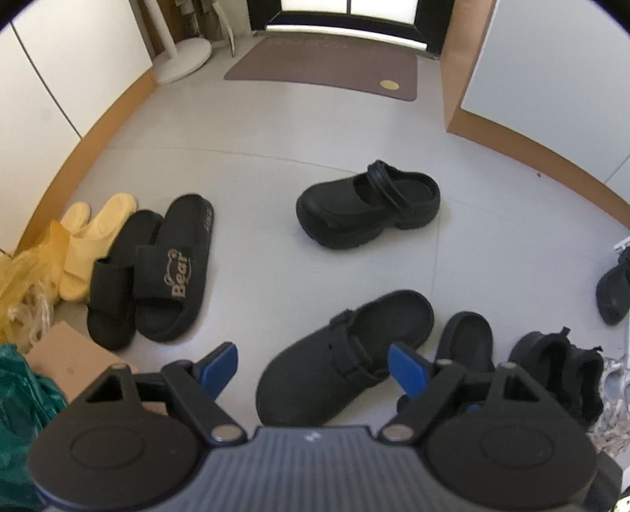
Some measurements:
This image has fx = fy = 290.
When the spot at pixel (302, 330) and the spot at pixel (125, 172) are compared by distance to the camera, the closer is the spot at pixel (302, 330).
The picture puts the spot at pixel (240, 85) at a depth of 69 cm.
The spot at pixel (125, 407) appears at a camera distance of 6 cm.
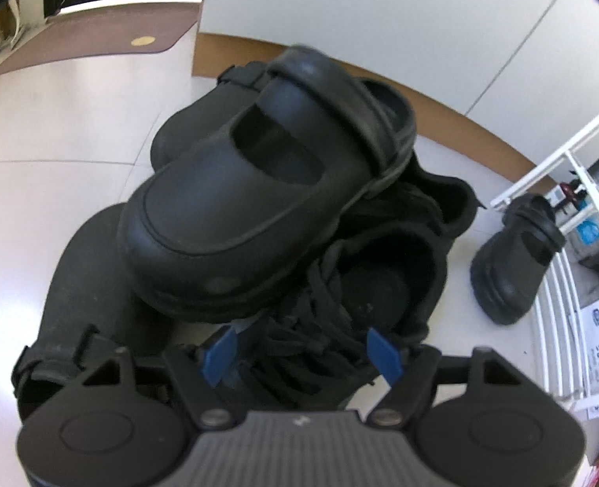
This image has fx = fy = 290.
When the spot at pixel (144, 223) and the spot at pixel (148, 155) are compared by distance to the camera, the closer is the spot at pixel (144, 223).
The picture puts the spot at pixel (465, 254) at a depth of 39 cm.
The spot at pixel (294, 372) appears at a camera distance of 16 cm.
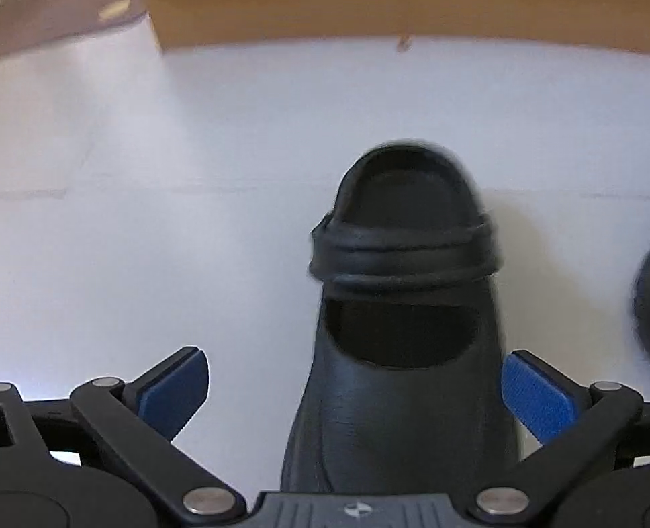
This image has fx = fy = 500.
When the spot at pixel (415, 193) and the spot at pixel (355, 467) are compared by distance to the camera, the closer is the spot at pixel (355, 467).
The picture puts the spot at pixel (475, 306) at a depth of 21 cm.
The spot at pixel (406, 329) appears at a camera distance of 21 cm.
